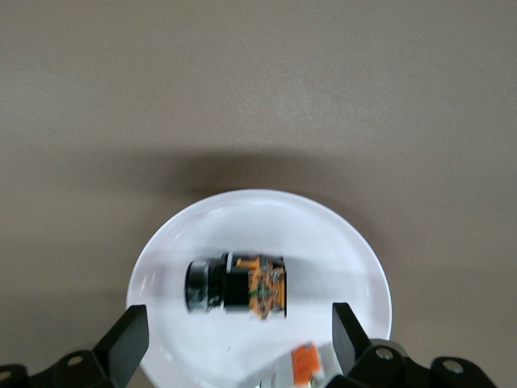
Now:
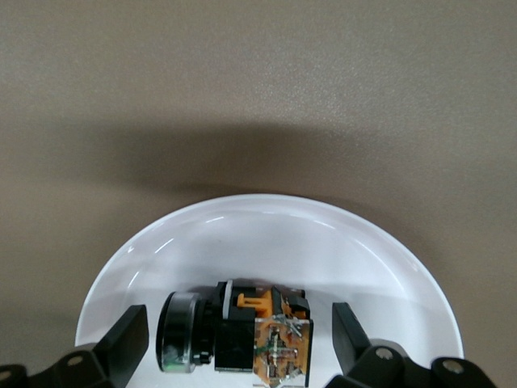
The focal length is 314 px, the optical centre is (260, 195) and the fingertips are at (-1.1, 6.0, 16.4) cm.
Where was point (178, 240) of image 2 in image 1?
[193, 226]
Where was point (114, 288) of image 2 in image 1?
[152, 263]
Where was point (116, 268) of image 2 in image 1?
[153, 247]
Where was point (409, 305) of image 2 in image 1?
[356, 269]
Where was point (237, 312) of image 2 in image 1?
[236, 270]
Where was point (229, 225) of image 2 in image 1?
[228, 213]
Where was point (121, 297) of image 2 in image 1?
[157, 268]
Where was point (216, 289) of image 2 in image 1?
[222, 256]
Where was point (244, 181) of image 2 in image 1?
[237, 183]
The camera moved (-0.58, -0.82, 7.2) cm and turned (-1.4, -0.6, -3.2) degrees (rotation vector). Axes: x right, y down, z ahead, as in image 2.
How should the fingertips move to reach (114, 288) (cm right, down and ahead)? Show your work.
Match in image 1: (152, 263)
Lens distortion: small
Without the rotation = (152, 263) rotated by (1.4, 0.6, 3.2) degrees = (153, 249)
Parallax in x = 153 − 114 = 39 px
Pixels from centre = 153 − 260 = -107 px
Depth = (focal length × move right − pixels from centre × move ahead) / parallax = (314 × (-0.58) − (-107) × 7.2) / 39 = (-182.12 − (-770.4)) / 39 = 588.28 / 39 = 15.1 cm
Right of the camera ≈ -7.1 cm
Down from the camera ≈ 4.6 cm
Offset = (right, down, depth) − fingertips = (-7.1, 4.6, 15.1) − (-1.1, 6.0, 16.4) = (-6.0, -1.4, -1.3) cm
Between the fingers? no
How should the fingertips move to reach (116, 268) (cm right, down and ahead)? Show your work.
Match in image 1: (153, 247)
Lens distortion: small
Without the rotation = (153, 247) rotated by (1.4, 0.6, 3.2) degrees = (155, 233)
Parallax in x = 155 − 116 = 39 px
Pixels from centre = 155 − 260 = -105 px
Depth = (focal length × move right − pixels from centre × move ahead) / parallax = (314 × (-0.58) − (-105) × 7.2) / 39 = (-182.12 − (-756)) / 39 = 573.88 / 39 = 14.7 cm
Right of the camera = (x − centre x) × depth / focal length = (116 − 260) × 14.7 / 314 = -6.7 cm
Down from the camera = (y − centre y) × depth / focal length = (268 − 195) × 14.7 / 314 = 3.4 cm
Offset = (right, down, depth) − fingertips = (-6.7, 3.4, 14.7) − (-1.1, 6.0, 16.4) = (-5.6, -2.6, -1.7) cm
Between the fingers? no
